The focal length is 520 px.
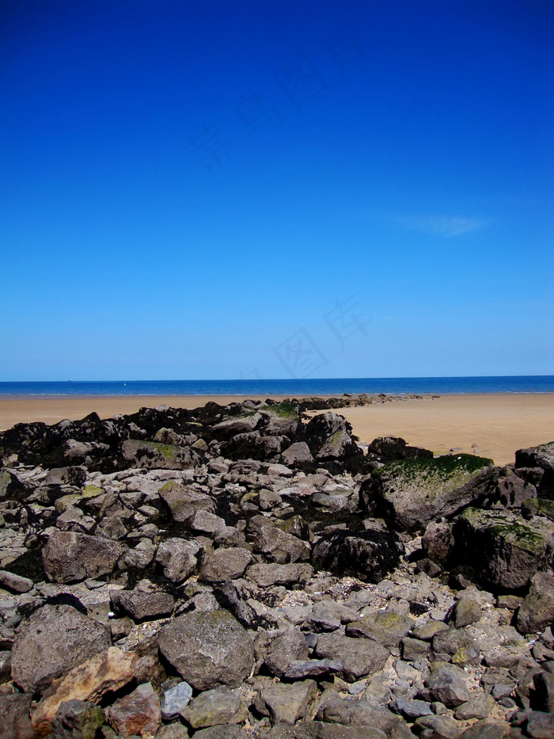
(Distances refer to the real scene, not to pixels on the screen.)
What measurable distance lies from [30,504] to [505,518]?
6660 millimetres

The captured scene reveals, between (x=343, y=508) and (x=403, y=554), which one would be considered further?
(x=343, y=508)

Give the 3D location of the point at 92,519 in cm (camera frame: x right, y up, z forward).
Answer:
(-247, -202, 700)

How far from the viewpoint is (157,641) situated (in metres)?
4.34

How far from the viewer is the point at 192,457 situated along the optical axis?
9.93 m

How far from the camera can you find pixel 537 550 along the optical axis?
5.24 metres

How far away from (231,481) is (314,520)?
2.03m

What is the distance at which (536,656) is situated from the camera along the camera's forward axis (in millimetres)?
4223

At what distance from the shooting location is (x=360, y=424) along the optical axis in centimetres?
1862

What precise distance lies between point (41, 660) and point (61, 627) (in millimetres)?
267

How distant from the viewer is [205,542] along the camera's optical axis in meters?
6.35

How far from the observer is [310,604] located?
5.17m

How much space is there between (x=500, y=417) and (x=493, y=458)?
33.2 ft

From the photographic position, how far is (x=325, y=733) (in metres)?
3.38

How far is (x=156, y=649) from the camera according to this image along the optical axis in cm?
429

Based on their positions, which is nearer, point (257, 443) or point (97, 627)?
point (97, 627)

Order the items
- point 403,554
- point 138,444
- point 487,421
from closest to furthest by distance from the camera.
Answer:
1. point 403,554
2. point 138,444
3. point 487,421

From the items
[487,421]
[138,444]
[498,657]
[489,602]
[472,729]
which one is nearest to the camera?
[472,729]

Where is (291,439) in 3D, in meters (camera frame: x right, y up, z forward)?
(0.33, -1.56, 11.55)

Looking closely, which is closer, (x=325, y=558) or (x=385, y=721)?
(x=385, y=721)

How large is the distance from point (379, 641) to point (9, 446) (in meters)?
10.1

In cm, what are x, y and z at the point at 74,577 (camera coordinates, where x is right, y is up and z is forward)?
(-219, -226, 564)

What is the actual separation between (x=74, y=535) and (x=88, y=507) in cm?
162
